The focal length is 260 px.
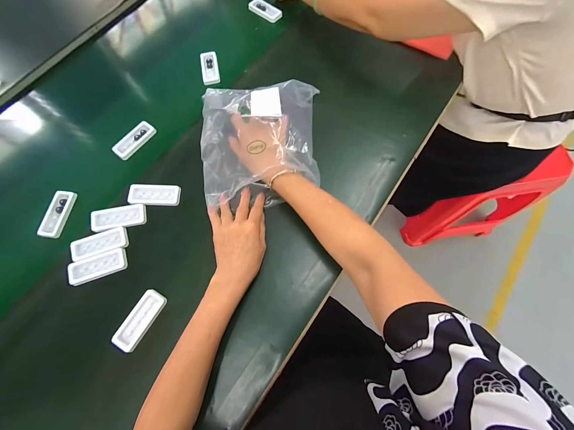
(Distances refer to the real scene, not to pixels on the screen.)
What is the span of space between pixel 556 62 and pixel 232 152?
575 millimetres

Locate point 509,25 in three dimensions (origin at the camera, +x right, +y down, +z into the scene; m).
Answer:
(0.349, -0.298, 0.415)

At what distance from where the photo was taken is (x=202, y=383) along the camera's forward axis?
33.5 cm

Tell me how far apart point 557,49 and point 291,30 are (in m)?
0.528

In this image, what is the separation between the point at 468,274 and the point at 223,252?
1232 mm

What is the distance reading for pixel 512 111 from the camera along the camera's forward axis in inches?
21.88

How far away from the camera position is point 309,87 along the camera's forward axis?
513mm

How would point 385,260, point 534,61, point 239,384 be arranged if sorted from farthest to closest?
point 534,61 → point 239,384 → point 385,260

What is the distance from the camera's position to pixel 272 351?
0.385 m

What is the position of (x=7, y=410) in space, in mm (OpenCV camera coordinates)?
(-418, 293, 397)

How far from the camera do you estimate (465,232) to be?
121.0 cm

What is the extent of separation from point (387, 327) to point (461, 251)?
118.9cm

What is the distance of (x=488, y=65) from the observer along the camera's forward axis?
0.507 metres

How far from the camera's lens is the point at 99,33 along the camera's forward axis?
67.0 centimetres

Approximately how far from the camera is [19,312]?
0.426 meters

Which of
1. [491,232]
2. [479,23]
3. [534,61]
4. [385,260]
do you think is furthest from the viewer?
[491,232]

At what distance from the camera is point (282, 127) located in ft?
1.424

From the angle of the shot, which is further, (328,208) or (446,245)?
(446,245)

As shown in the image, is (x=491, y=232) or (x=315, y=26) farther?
(x=491, y=232)

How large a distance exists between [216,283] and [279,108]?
0.962 feet

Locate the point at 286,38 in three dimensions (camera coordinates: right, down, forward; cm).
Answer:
(-0.2, -43.8, 65.7)

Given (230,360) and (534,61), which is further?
(534,61)

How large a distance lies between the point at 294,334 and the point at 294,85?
0.435 metres
